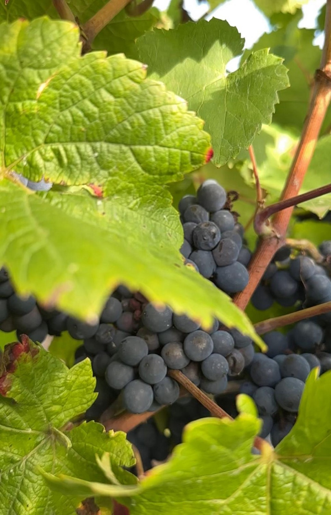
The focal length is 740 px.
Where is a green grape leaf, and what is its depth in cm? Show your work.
Position in the image: (211, 82)
Edges: (154, 30), (269, 122)
Apparent span = √((269 - 154)² + (122 - 30)²) = 147 px
Actual span ≈ 7.4 cm
Depth = focal length · actual span / apparent span = 740 · 7.4 / 147 = 37.3 cm
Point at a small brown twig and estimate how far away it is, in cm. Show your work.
Position in the image: (207, 401)
Edges: (169, 370), (261, 446)
Apparent span = √((261 - 169)² + (446 - 370)²) = 119 px
Actual span ≈ 5.3 cm
Depth = focal length · actual span / apparent span = 740 · 5.3 / 119 = 33.0 cm
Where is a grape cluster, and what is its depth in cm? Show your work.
Position in the image: (214, 238)
Edges: (198, 189), (233, 292)
Apparent span = √((233 - 198)² + (292 - 189)²) = 109 px
Actual span ≈ 5.3 cm
Depth = focal length · actual span / apparent span = 740 · 5.3 / 109 = 36.0 cm
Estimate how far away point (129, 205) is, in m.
0.294
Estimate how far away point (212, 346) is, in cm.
33.8
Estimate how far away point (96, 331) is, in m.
0.346
